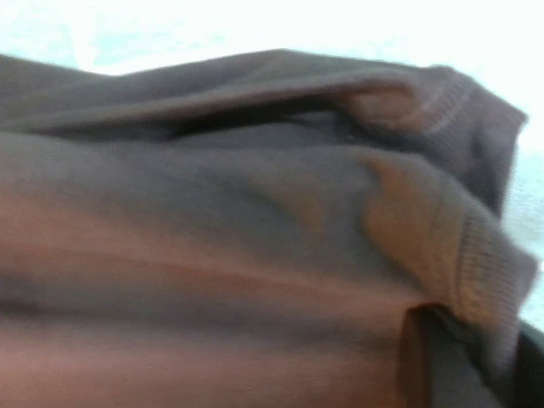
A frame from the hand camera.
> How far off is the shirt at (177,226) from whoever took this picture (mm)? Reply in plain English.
Looks like 127 millimeters.
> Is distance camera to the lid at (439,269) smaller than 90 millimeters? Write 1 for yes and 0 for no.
I can't tell, because I don't see any lid.
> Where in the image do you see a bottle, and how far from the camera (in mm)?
The camera can't see the bottle from here.
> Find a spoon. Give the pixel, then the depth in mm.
I don't see a spoon.
